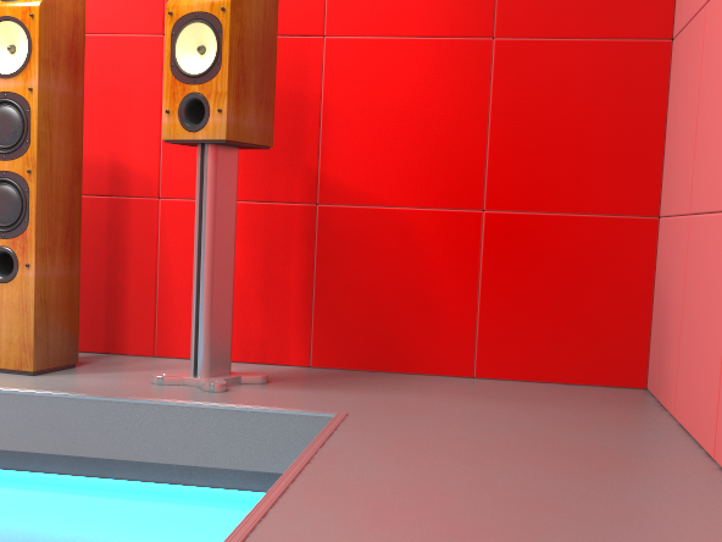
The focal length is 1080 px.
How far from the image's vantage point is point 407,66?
10.7 ft

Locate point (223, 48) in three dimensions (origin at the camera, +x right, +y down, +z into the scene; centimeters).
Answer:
(-35, -56, 273)

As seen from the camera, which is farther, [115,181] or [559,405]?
[115,181]

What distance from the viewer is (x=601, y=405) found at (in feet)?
9.37

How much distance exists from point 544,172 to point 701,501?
4.97 feet

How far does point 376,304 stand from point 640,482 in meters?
1.42

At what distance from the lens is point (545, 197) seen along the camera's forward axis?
3.22 metres

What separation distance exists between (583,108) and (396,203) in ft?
1.97

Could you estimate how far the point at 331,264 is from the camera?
10.8 feet

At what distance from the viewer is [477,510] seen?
1713 millimetres

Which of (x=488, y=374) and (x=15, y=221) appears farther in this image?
(x=488, y=374)

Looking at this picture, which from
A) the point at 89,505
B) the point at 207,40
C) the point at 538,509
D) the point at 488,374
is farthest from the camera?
the point at 488,374

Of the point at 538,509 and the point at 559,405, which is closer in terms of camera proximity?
the point at 538,509

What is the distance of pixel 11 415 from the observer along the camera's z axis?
8.59ft

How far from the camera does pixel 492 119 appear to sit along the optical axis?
3231 mm

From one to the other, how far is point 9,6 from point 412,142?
3.94 feet

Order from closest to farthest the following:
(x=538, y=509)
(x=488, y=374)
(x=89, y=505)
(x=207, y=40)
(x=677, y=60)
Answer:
(x=538, y=509) → (x=89, y=505) → (x=207, y=40) → (x=677, y=60) → (x=488, y=374)

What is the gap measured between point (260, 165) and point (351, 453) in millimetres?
1430

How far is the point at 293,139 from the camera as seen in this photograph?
3.31 m

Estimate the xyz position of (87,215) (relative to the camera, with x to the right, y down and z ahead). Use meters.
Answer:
(-0.87, -0.18, 3.39)

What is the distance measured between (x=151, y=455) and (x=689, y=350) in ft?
4.25

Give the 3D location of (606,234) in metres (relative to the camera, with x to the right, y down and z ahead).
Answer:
(0.71, -0.10, 3.20)

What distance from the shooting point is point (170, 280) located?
3369mm
